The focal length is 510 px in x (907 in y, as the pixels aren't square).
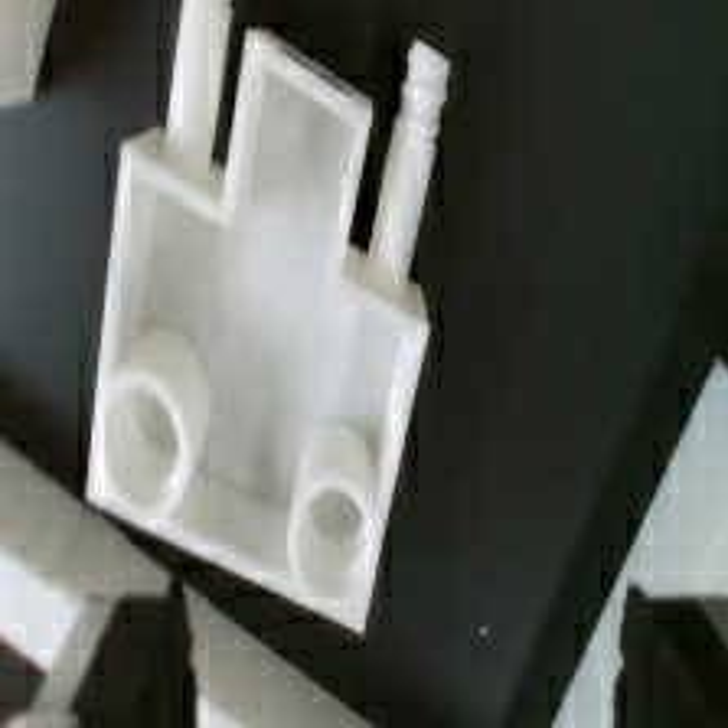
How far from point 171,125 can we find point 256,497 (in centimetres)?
8.7

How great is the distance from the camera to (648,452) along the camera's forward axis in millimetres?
211

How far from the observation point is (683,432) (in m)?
0.209

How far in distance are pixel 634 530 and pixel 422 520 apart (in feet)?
0.294

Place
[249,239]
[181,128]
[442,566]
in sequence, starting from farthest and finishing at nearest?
[442,566] → [249,239] → [181,128]

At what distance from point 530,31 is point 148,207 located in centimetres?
13.8

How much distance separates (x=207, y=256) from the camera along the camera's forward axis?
19.4 centimetres

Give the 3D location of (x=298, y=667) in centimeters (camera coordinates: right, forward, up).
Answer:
(-2.9, 23.2, -7.6)

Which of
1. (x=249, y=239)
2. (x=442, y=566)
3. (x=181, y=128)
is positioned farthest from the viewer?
(x=442, y=566)

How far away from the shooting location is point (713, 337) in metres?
0.202

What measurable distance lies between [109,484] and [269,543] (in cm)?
5.7

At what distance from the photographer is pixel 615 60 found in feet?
0.596

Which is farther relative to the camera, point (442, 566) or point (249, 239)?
point (442, 566)

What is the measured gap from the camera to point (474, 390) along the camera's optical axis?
0.675ft

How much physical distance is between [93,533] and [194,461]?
0.059 meters

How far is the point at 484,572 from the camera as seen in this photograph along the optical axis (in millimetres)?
222

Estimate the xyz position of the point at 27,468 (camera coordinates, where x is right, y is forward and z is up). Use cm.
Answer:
(-13.6, 21.2, -2.4)

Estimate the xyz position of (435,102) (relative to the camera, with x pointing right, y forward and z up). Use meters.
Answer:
(0.023, 0.165, 0.047)

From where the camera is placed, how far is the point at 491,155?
0.188 meters

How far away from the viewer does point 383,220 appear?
176 millimetres

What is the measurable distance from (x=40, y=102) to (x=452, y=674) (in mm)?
208

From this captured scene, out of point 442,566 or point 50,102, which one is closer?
point 50,102

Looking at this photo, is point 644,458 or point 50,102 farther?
point 644,458
